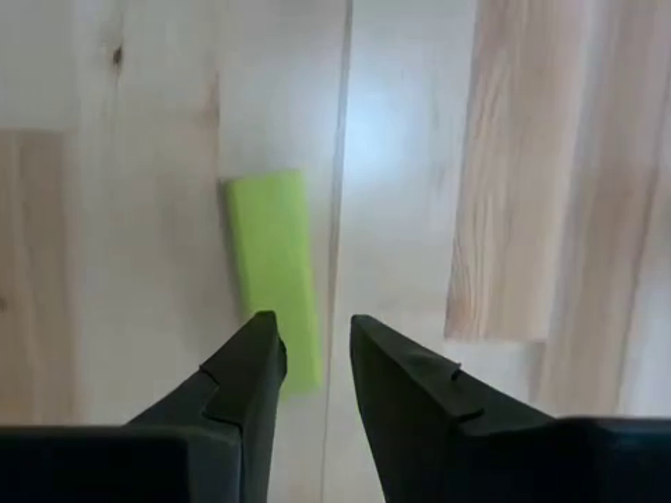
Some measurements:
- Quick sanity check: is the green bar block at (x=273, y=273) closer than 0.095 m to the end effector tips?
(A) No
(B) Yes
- B
